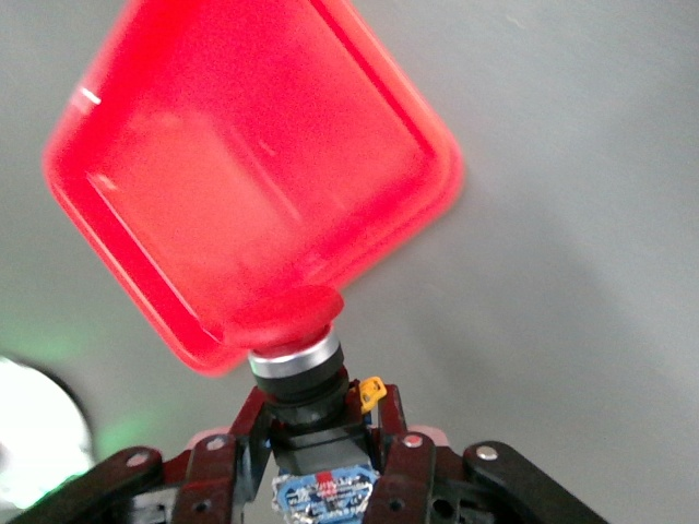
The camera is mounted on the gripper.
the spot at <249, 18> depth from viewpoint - 323 millimeters
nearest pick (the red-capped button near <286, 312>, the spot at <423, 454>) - the spot at <423, 454>
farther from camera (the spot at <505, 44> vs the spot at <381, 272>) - the spot at <381, 272>
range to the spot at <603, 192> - 273 millimeters
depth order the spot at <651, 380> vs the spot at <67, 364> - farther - the spot at <67, 364>
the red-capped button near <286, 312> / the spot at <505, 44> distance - 238 millimeters
